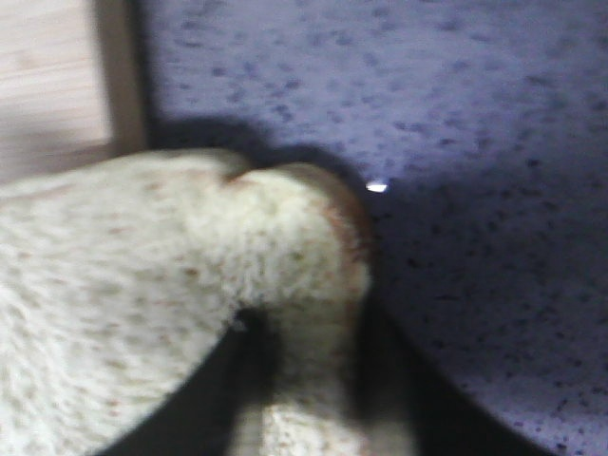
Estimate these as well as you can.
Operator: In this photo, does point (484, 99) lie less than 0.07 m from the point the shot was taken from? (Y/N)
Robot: N
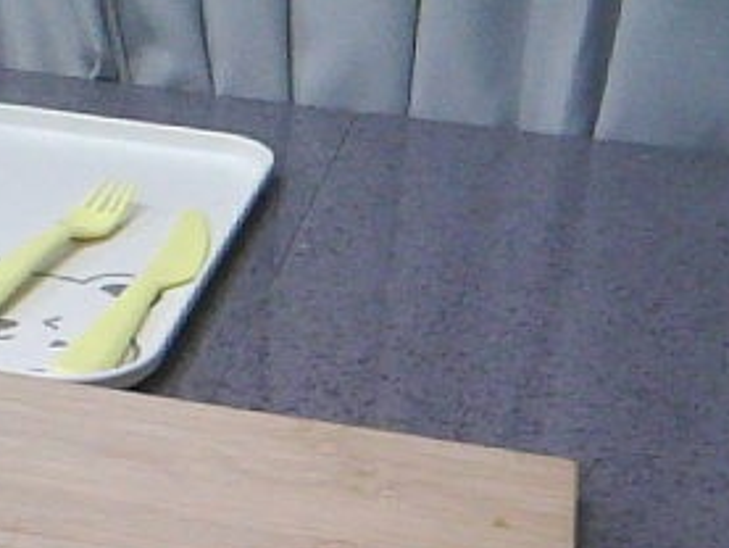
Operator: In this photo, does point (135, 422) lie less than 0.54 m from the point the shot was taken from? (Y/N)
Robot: Y
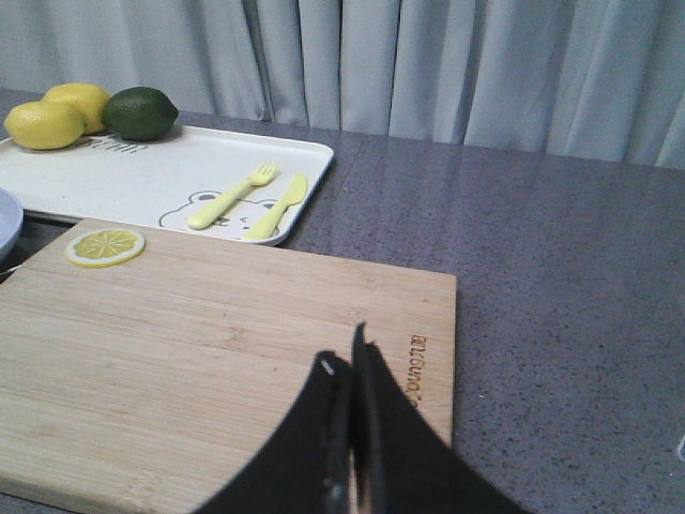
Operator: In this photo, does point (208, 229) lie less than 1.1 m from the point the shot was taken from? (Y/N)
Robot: Y
